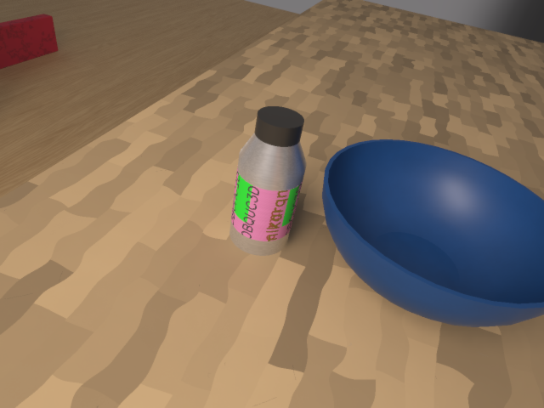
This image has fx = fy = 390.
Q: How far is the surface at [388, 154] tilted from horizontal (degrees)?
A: 78°
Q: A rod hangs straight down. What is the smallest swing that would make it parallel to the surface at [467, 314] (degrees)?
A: 15°
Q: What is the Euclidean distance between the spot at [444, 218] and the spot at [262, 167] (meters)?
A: 0.184 metres
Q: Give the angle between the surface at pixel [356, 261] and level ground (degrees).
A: 69°
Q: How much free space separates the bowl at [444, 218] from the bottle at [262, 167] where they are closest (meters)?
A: 0.014 metres
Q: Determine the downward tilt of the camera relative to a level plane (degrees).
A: 37°
